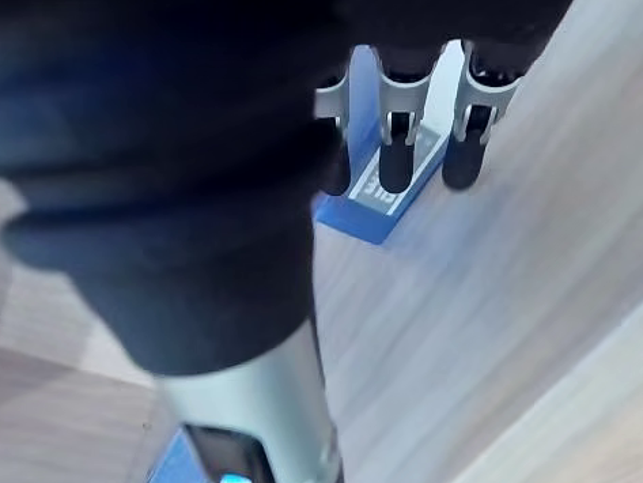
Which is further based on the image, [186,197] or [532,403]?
[532,403]

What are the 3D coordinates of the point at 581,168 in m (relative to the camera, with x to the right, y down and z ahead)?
(0.067, -0.019, 0.104)

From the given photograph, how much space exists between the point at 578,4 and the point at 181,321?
151 millimetres

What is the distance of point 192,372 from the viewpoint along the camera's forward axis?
5.8 centimetres

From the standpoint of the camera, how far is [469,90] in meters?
0.115

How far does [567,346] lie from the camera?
3.50 inches

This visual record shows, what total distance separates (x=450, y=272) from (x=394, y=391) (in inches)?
1.81

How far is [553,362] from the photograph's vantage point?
9.0cm

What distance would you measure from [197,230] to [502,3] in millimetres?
56

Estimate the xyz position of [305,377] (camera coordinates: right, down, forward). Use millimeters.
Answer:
(-3, 22, 65)

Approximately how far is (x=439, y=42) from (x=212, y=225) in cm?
4.6

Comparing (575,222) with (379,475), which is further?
(379,475)

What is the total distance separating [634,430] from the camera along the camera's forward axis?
0.302 feet

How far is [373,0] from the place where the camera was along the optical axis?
5.8cm

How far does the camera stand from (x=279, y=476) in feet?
0.206

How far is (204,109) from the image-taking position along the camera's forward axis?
0.048 m

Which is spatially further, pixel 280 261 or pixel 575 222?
pixel 575 222

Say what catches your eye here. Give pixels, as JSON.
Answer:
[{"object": "folder", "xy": [377, 217]}]
